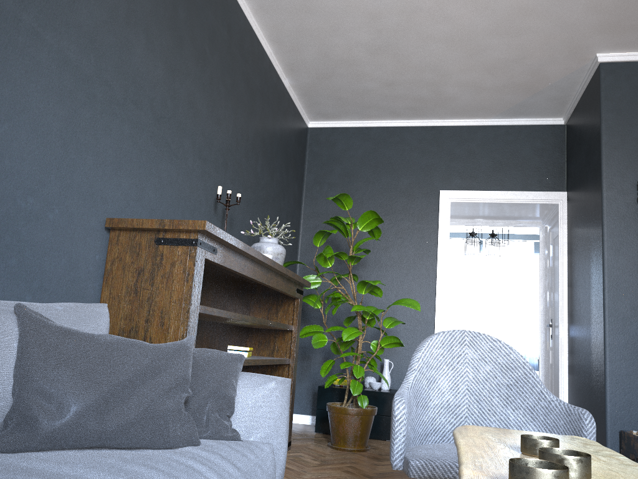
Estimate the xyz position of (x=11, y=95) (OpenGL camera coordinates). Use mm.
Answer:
(-1007, 501, -1810)

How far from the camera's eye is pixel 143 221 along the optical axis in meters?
2.27

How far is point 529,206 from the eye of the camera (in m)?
5.43

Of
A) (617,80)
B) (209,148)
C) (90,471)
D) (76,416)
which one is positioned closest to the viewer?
(90,471)

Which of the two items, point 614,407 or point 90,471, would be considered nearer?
point 90,471

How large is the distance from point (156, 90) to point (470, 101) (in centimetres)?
321

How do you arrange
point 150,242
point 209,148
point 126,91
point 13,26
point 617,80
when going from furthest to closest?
point 617,80 → point 209,148 → point 126,91 → point 150,242 → point 13,26

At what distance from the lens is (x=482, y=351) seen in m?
2.06

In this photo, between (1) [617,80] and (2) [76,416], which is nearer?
(2) [76,416]

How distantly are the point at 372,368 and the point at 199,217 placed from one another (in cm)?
187

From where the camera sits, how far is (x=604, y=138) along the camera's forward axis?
13.2ft

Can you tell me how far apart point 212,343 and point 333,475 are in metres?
1.05

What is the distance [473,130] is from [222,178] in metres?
2.88

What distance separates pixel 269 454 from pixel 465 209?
15.0ft

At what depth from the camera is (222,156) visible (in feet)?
11.7

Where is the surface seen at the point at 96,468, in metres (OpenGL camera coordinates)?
(-0.47, -0.46, -1.16)

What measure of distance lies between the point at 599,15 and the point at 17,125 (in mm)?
3568

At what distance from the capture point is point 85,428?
1.26 metres

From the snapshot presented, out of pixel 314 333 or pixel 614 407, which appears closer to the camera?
pixel 614 407

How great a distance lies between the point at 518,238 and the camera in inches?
383

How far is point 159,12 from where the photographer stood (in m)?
2.71

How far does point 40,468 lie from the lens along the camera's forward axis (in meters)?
1.14

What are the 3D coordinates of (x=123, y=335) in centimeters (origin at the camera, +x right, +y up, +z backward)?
(-79, -35, -224)
